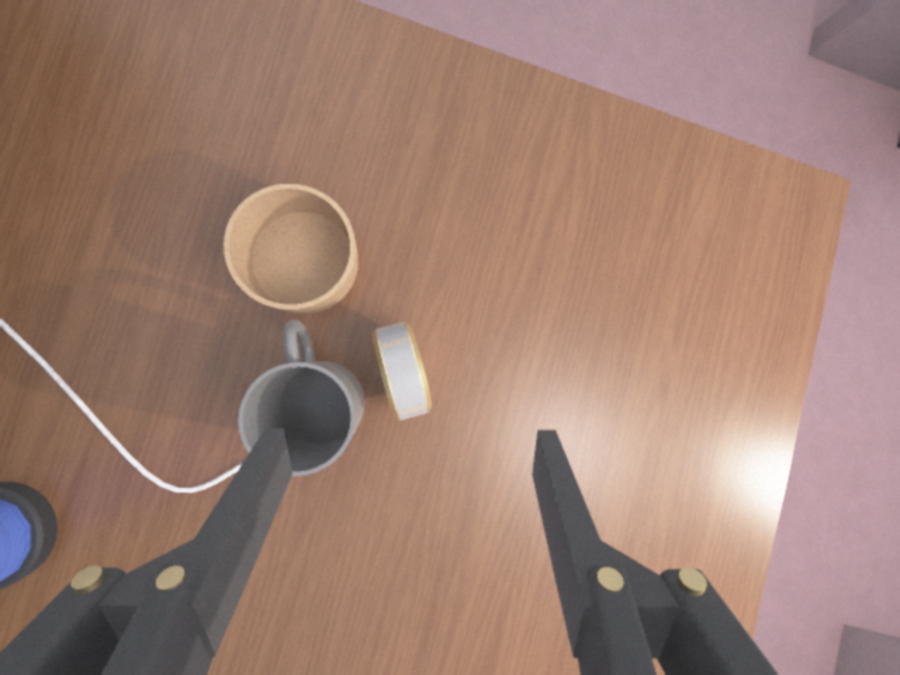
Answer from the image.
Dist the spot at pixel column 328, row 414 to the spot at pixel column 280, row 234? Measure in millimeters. 182
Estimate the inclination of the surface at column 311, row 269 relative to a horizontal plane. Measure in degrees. 0
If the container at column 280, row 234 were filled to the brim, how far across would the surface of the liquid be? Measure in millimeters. 101
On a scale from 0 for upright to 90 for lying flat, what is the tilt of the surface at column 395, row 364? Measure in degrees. 80
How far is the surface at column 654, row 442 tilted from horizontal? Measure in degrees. 0
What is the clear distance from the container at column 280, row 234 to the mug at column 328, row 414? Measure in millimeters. 10
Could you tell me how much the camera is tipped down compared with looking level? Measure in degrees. 83
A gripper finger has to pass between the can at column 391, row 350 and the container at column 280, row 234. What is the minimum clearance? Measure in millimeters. 46
